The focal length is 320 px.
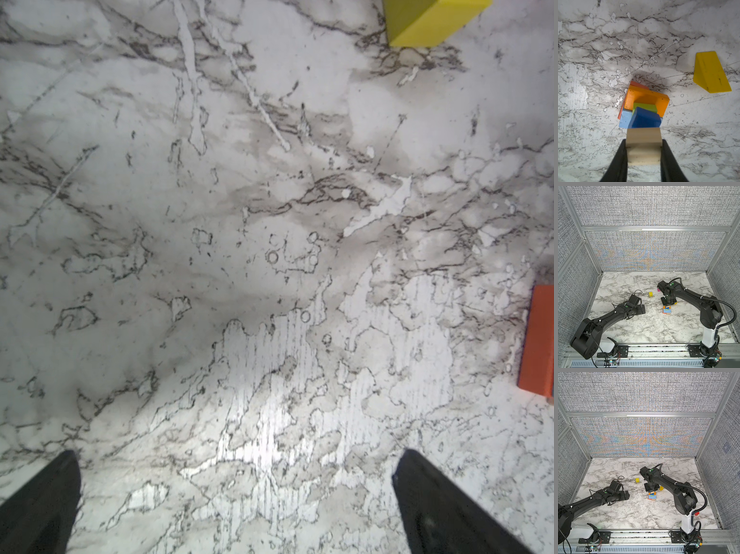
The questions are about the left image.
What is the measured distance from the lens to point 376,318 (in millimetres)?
172

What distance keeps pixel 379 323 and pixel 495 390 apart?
0.305 ft

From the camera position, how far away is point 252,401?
5.69 inches

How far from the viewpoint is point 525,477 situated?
222mm

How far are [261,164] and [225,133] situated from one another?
0.064ft

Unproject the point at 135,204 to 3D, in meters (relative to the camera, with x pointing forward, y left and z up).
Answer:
(0.122, 0.056, 0.026)

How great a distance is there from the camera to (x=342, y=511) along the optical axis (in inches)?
6.53

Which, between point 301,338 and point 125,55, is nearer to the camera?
point 125,55

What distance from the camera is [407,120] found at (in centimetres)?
17.6

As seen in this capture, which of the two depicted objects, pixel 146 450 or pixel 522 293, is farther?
pixel 522 293

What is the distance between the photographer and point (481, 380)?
0.666 ft

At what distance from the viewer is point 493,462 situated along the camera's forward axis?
8.25 inches

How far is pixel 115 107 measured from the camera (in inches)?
4.67

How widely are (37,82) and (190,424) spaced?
0.447 ft

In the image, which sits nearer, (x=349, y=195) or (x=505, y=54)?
(x=349, y=195)

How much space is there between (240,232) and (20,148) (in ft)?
0.285

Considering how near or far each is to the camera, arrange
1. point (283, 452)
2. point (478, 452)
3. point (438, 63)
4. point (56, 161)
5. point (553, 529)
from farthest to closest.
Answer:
point (553, 529), point (478, 452), point (438, 63), point (283, 452), point (56, 161)

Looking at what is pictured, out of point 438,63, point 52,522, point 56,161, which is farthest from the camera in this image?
point 438,63

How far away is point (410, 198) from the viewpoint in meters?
0.178

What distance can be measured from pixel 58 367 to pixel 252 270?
8.5cm

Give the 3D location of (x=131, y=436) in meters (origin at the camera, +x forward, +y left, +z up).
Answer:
(0.123, 0.059, -0.061)

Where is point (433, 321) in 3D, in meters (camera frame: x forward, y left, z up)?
(0.187, -0.082, -0.023)

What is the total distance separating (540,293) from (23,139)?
0.273 m
